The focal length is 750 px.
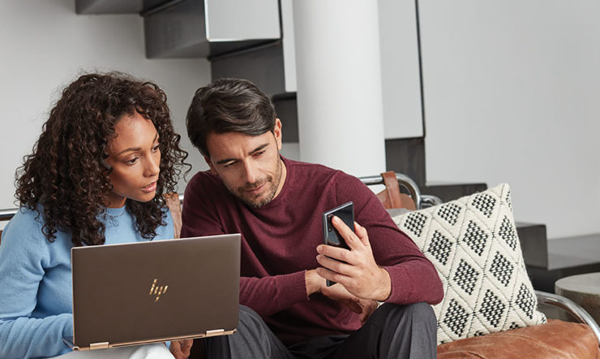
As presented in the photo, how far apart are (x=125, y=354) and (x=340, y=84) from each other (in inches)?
71.7

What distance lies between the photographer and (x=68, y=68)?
3.90 m

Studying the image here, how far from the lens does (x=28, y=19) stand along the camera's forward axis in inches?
150

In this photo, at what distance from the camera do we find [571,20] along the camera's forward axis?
4.54 metres

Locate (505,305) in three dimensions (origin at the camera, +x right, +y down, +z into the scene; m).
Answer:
(0.60, 0.37, 2.18)

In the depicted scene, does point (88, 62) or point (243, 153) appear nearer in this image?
point (243, 153)

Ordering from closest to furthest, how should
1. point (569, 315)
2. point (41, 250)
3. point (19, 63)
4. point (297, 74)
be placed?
1. point (41, 250)
2. point (569, 315)
3. point (297, 74)
4. point (19, 63)

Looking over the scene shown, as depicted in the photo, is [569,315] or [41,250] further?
[569,315]

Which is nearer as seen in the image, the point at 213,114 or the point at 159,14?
the point at 213,114

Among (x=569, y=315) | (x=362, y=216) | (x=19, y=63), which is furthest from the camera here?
(x=19, y=63)

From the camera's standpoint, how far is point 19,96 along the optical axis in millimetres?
3781

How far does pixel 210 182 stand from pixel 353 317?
20.7 inches

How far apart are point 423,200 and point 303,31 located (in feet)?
2.76

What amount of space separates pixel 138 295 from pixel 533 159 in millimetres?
3572

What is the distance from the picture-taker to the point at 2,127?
374 centimetres

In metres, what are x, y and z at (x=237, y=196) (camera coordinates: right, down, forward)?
(-0.16, 0.04, 1.90)

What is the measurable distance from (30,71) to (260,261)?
7.84 ft

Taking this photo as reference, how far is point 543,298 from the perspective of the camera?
90.4 inches

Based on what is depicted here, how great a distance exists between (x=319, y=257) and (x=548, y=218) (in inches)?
130

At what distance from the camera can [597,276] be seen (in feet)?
8.96

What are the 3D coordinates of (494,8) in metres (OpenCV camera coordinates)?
(1.13, -0.99, 4.35)

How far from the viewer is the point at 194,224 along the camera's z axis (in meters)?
1.95

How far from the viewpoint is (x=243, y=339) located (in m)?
1.65
